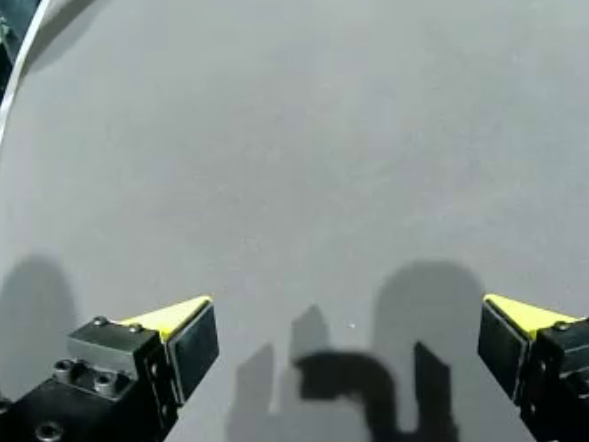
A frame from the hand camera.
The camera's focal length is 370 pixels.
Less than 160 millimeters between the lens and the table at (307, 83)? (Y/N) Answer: N.
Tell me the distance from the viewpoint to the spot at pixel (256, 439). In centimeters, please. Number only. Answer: 20.5
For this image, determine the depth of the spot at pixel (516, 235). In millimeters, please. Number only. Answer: 215
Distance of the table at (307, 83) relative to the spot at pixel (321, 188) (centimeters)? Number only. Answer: 9.7
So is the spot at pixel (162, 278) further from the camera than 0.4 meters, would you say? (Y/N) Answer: N.
